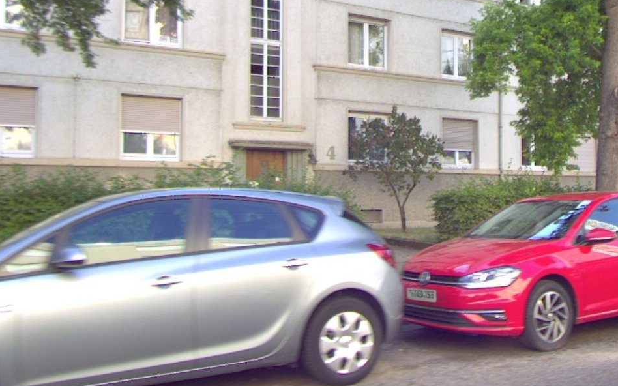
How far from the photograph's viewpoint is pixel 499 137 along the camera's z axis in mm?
22909

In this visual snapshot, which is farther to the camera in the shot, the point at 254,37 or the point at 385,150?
the point at 254,37

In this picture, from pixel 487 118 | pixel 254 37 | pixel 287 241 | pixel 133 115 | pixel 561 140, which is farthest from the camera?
pixel 487 118

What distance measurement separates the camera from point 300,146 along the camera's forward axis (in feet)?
64.2

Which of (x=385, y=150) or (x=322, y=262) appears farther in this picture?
(x=385, y=150)

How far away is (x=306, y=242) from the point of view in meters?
4.91

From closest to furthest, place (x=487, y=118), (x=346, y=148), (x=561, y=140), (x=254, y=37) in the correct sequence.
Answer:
(x=561, y=140) < (x=254, y=37) < (x=346, y=148) < (x=487, y=118)

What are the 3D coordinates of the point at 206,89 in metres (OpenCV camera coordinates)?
(-2.86, -2.82, 18.30)

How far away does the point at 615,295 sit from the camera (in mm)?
6275

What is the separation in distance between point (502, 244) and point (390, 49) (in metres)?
15.7

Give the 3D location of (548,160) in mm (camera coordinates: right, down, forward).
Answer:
(6083, -798, 15809)

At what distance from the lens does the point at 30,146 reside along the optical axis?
16.6 m

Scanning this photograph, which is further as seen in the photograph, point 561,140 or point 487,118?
point 487,118

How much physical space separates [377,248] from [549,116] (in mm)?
11588

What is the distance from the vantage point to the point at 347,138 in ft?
68.7

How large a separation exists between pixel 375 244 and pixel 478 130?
18317 mm

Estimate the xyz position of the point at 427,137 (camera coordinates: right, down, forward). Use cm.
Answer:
(331, -148, 1768)

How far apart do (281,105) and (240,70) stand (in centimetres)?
164

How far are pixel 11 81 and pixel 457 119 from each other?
13.9 metres

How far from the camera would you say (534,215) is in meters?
7.82

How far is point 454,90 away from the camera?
22.0m

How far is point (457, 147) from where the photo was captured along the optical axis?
22377 mm

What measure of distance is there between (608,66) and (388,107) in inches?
329
